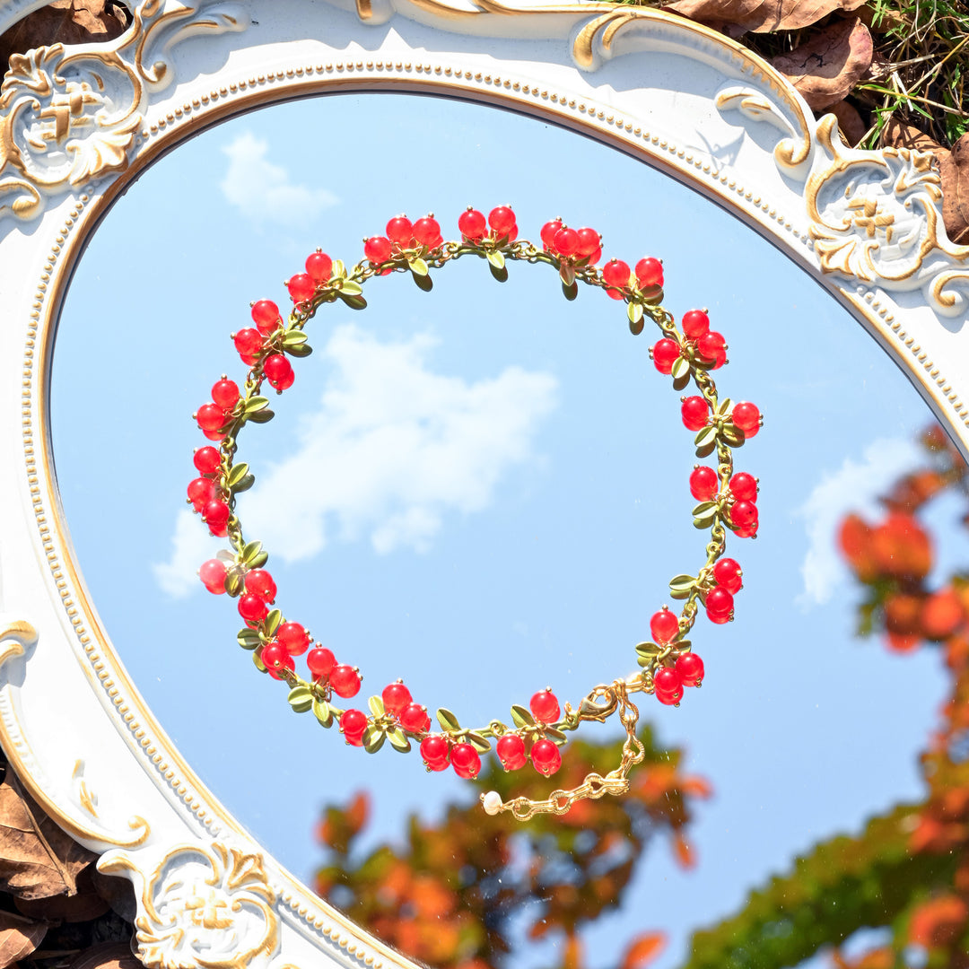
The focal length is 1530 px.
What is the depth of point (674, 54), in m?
0.40
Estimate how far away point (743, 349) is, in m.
0.40
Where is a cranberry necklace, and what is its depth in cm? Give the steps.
Position in the image: (397, 700)
Opposite edges: (406, 220), (556, 811)
Size in the image = √((556 − 406)² + (811 − 220)²) = 610 px
Actual size ≈ 15.8 cm
Depth = focal length × actual size ÷ size in the image = 1530 × 15.8 ÷ 610 = 39.6 cm
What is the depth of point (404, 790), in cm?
38.9
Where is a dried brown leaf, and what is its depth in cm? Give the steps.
Position in the image: (828, 62)
Opposite edges: (796, 87), (868, 30)
Size in the image = √((868 − 796)² + (87 − 30)²) = 92 px
Actual size ≈ 2.4 cm
Depth = focal length × actual size ÷ size in the image = 1530 × 2.4 ÷ 92 = 39.9 cm
